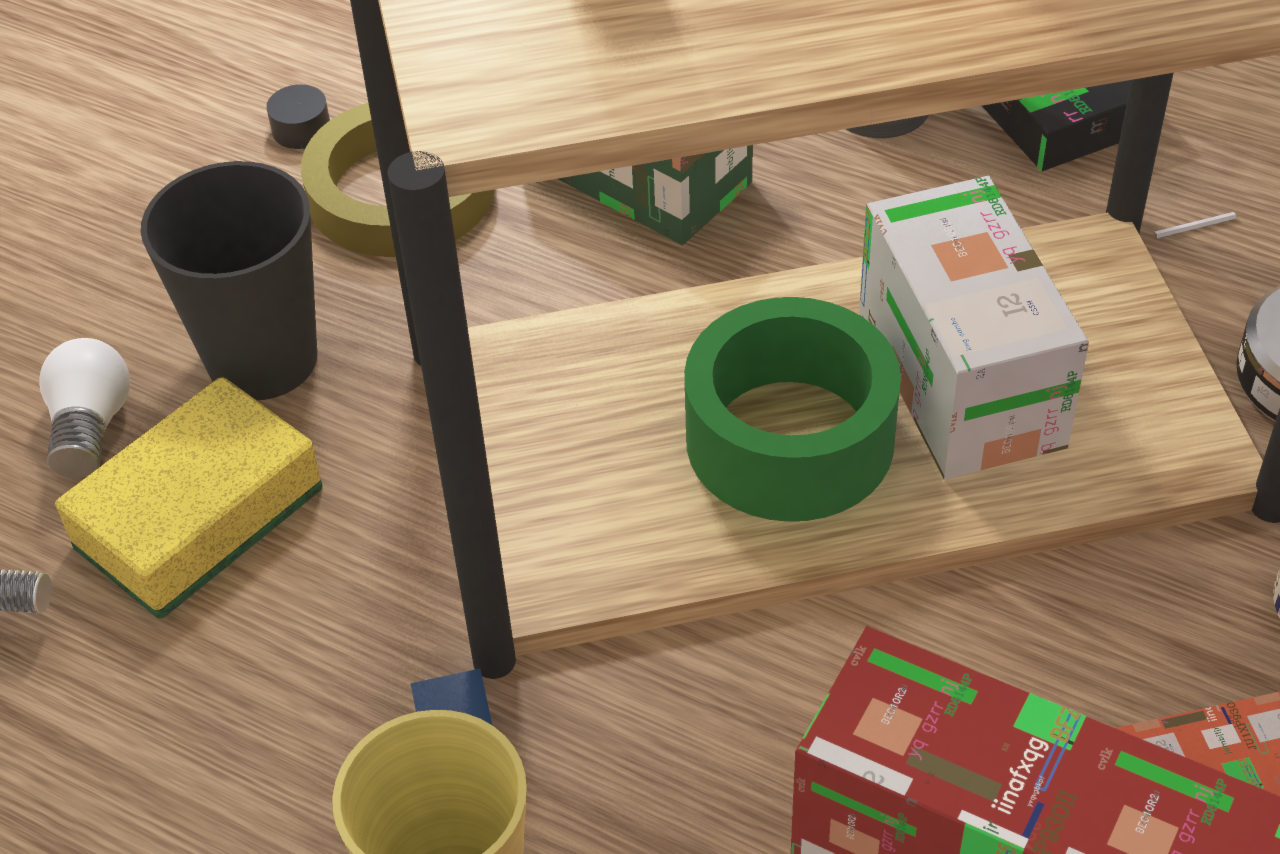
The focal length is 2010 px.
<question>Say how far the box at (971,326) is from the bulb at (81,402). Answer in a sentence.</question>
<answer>The actual distance between the box at (971,326) and the bulb at (81,402) is close to 438 millimetres.</answer>
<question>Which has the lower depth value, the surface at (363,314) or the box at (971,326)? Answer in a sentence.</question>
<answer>Between the surface at (363,314) and the box at (971,326), the one closer to the camera is the box at (971,326).</answer>
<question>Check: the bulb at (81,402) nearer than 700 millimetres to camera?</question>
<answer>nope</answer>
